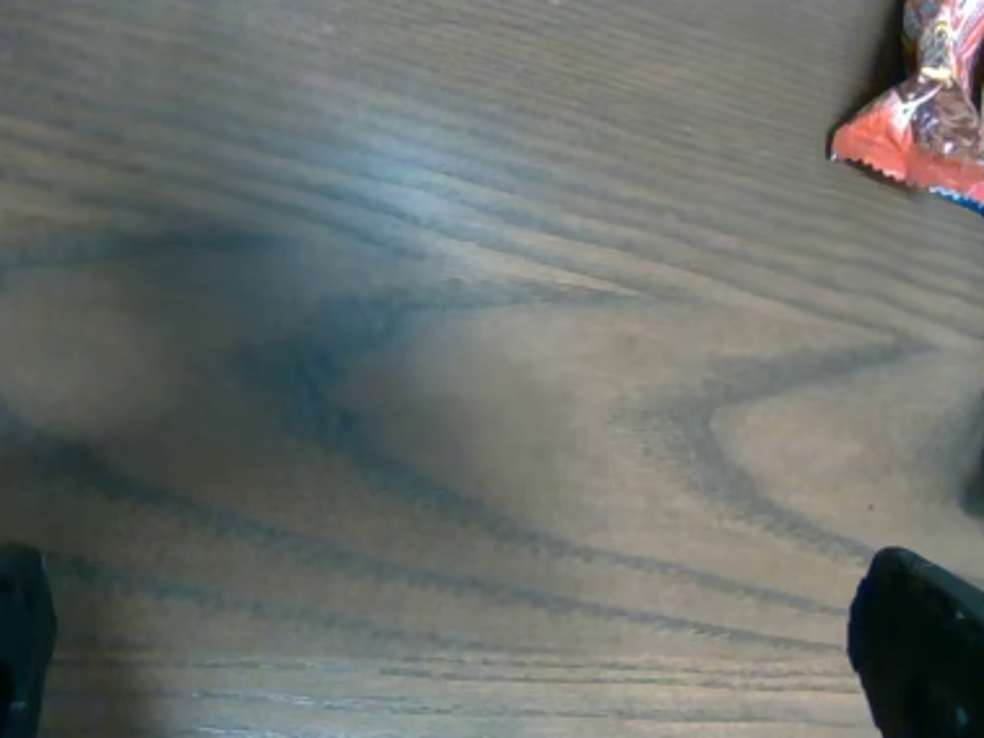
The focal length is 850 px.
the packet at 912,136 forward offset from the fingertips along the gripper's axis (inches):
8.3
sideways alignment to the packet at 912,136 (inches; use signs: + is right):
6.2
